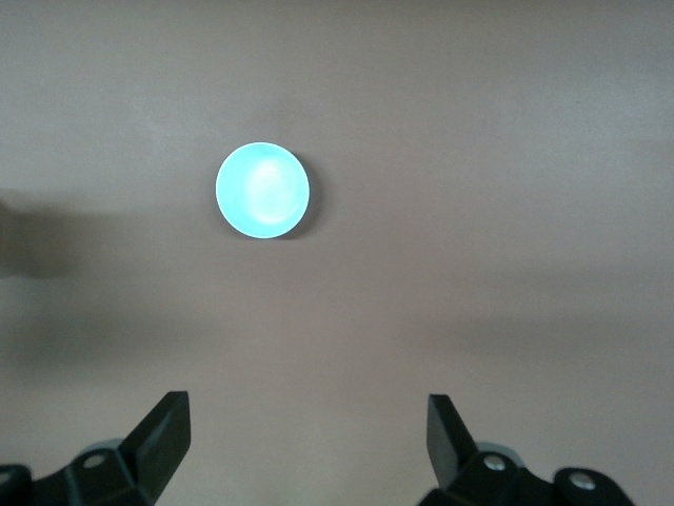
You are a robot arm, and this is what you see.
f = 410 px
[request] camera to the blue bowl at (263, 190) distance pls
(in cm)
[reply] 54.8cm
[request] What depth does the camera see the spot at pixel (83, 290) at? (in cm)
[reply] 59.7cm
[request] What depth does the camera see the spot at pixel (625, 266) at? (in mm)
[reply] 545mm
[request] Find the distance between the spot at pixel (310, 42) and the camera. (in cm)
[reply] 52.0cm
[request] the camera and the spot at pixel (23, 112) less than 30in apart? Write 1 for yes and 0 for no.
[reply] 1
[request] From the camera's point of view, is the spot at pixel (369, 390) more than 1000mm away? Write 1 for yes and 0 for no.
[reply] 0
